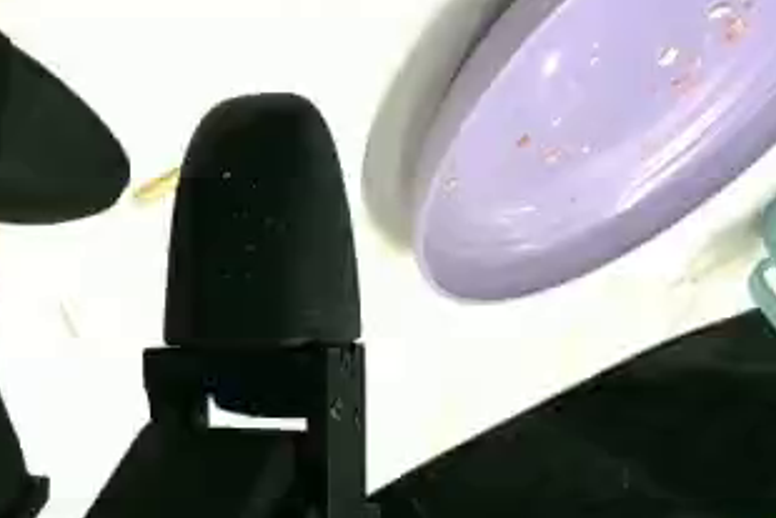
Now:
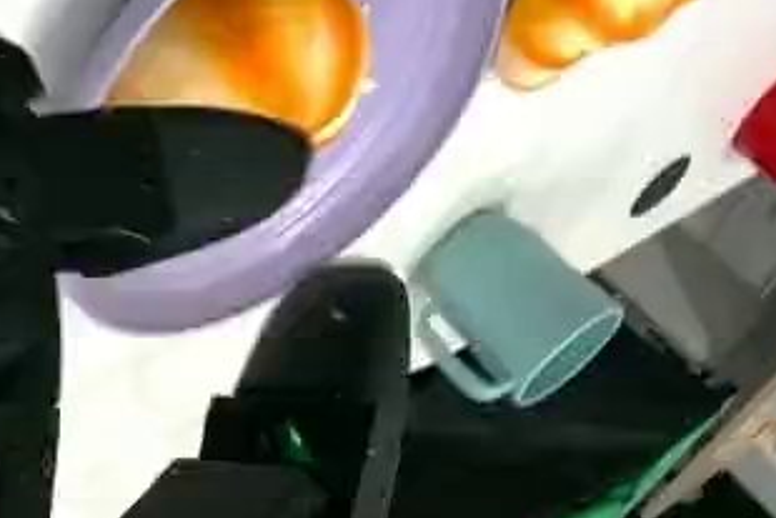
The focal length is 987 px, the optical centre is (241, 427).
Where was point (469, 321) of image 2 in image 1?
out of view
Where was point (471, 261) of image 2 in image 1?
out of view
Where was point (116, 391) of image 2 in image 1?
[438, 346]
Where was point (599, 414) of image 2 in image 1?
out of view
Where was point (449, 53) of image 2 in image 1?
out of view
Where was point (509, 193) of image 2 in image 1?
out of view
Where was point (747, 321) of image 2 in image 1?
out of view
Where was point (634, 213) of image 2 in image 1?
out of view
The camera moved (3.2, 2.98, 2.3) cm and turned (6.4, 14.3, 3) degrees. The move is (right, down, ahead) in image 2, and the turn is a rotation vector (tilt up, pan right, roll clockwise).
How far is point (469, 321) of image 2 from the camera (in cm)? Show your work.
In image 1: out of view, so can't triangulate
Estimated depth ≈ 55.4 cm
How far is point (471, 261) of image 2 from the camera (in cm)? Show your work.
In image 1: out of view, so can't triangulate
Estimated depth ≈ 54.8 cm
